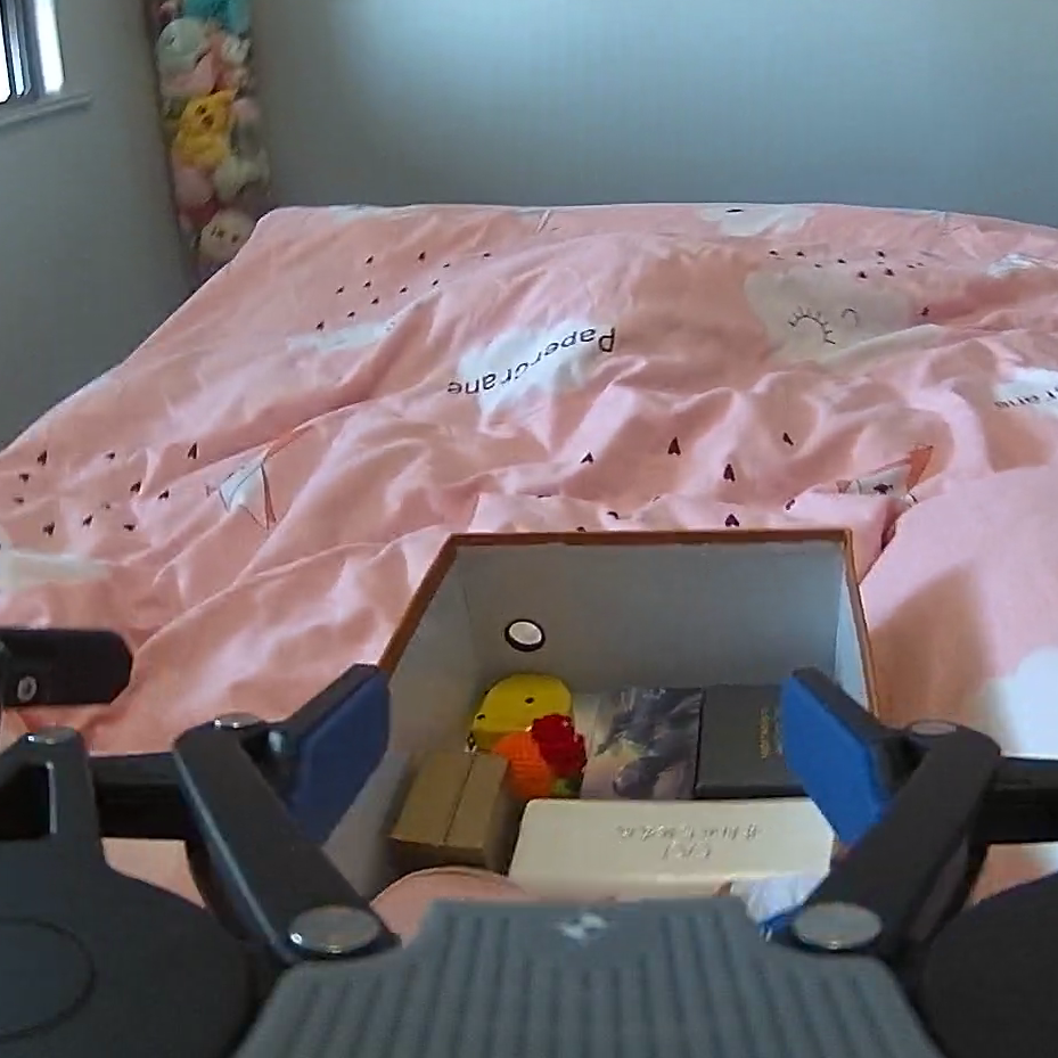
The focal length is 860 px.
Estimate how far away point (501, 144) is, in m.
2.020
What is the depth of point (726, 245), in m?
0.913
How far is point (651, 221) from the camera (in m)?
1.157
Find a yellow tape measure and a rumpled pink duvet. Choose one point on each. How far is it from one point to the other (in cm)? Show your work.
Yellow tape measure: at (518, 710), depth ≈ 46.4 cm
Rumpled pink duvet: at (661, 419), depth ≈ 67.9 cm
Gap across the image ≈ 19.9 cm
Depth gap = 67.9 - 46.4 = 21.5 cm
Straight-line distance = sqrt(gap across the image^2 + depth gap^2) = sqrt(19.9^2 + 21.5^2) = 29.3 cm
